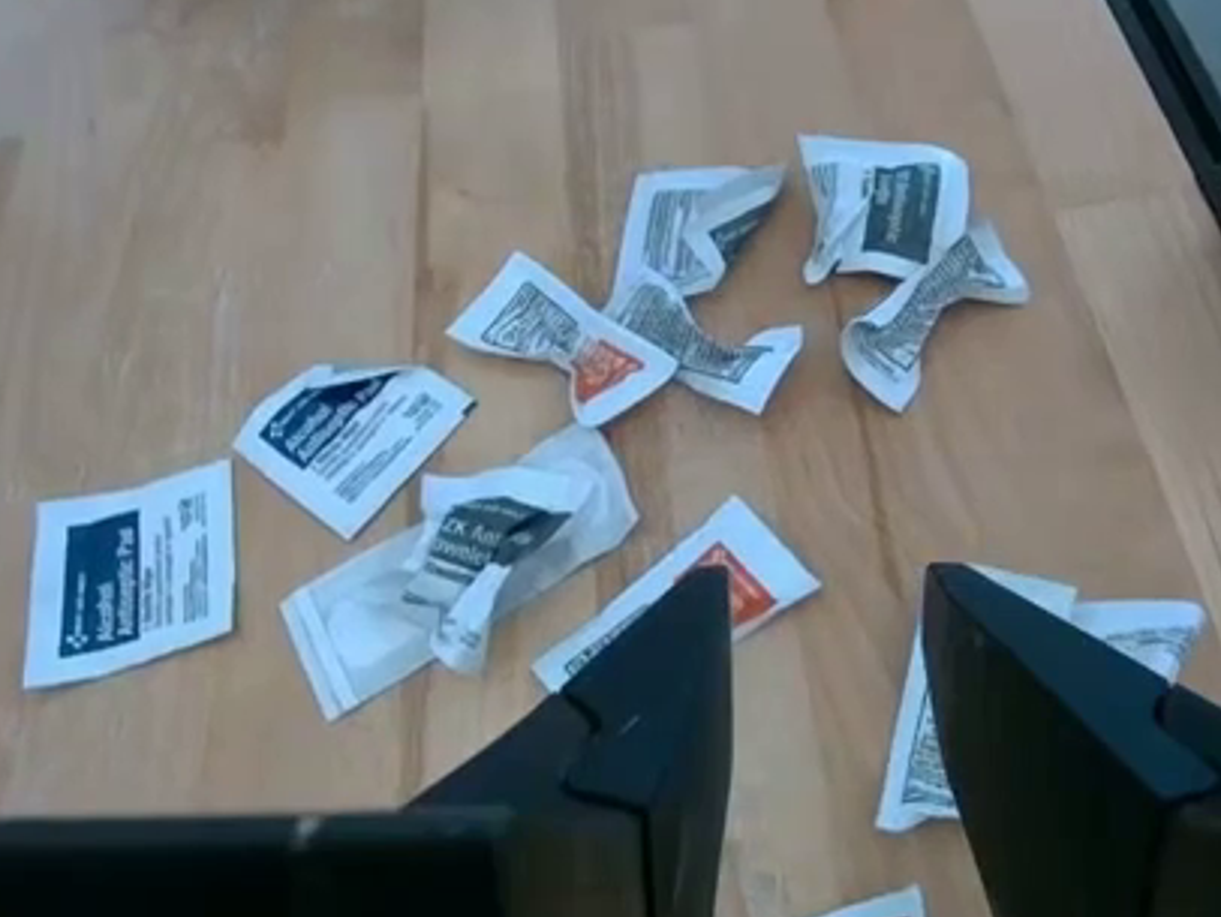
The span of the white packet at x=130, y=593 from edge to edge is 2 in.
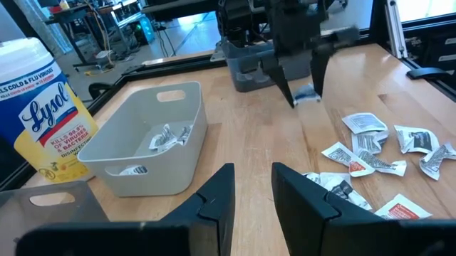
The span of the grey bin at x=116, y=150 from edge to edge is 7 in.
